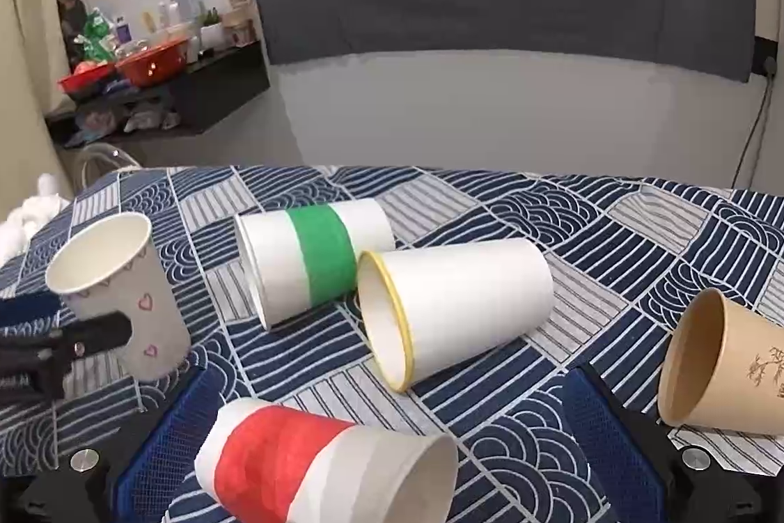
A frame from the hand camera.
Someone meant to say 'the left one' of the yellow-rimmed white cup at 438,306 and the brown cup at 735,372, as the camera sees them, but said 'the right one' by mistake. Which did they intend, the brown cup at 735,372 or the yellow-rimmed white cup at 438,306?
the yellow-rimmed white cup

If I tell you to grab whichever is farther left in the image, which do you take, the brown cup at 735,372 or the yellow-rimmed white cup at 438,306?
the yellow-rimmed white cup

